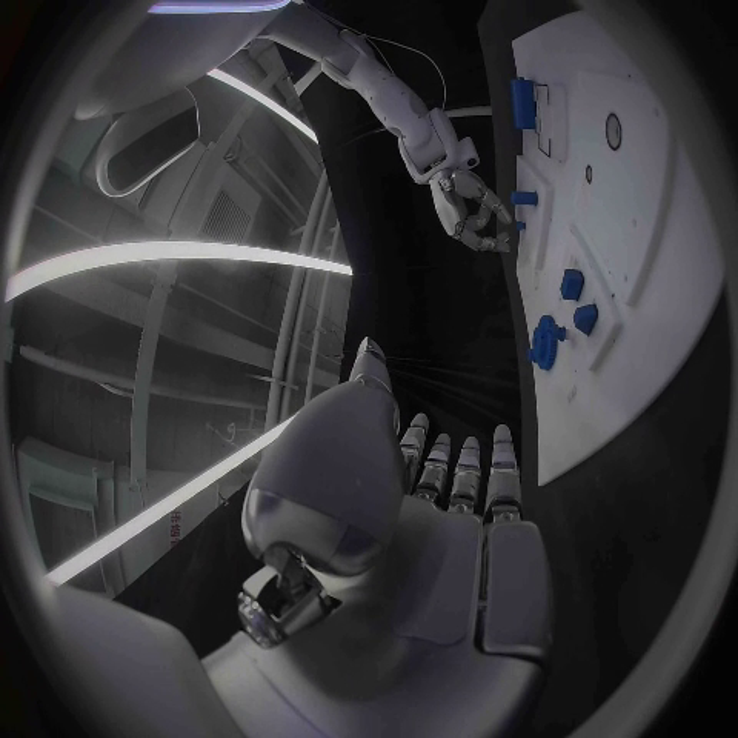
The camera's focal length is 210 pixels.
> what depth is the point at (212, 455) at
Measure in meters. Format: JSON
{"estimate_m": 2.06}
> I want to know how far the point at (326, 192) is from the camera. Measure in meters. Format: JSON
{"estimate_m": 2.47}
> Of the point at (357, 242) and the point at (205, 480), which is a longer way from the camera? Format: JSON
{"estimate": "point at (357, 242)"}
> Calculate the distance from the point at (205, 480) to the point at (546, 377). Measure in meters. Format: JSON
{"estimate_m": 1.81}
